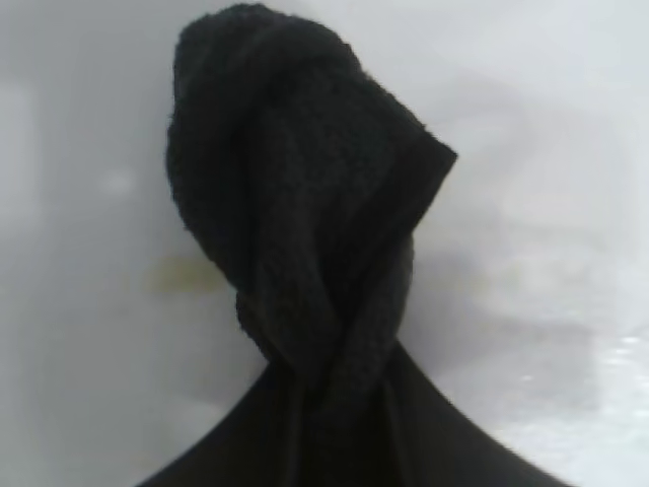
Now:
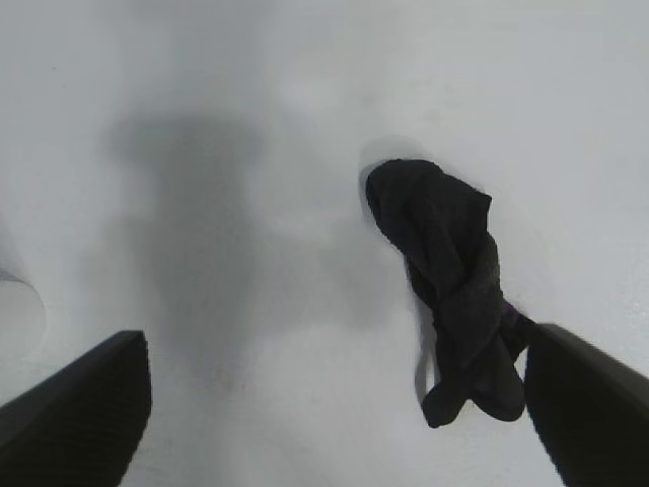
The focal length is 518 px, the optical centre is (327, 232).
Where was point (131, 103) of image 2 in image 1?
[40, 137]
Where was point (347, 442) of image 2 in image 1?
out of view
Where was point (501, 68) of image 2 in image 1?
out of view
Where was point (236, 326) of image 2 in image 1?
out of view
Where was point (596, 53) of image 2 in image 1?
out of view
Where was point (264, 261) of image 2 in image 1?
out of view
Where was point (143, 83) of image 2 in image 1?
[83, 93]
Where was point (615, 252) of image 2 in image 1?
out of view
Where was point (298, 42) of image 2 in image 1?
[509, 111]
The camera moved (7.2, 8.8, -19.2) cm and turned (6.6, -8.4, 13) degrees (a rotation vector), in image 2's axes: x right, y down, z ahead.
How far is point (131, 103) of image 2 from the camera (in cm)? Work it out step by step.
Same point in image 1: (40, 137)
Lens distortion: small
Corrected for the turn = (40, 137) rotated by (-6.6, 8.4, -13) degrees = (127, 255)
Disparity in y = 255 - 103 = 152 px
Pixels from centre = 255 - 232 = 23 px
Depth = (focal length × move down - pixels from centre × move ahead) / disparity = (518 × 8.8 - 23 × (-19.2)) / 152 = (4558.4 - (-441.6)) / 152 = 5000 / 152 = 32.9 cm
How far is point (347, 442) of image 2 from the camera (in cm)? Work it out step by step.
Same point in image 1: out of view, so can't triangulate
Estimated depth ≈ 28.3 cm
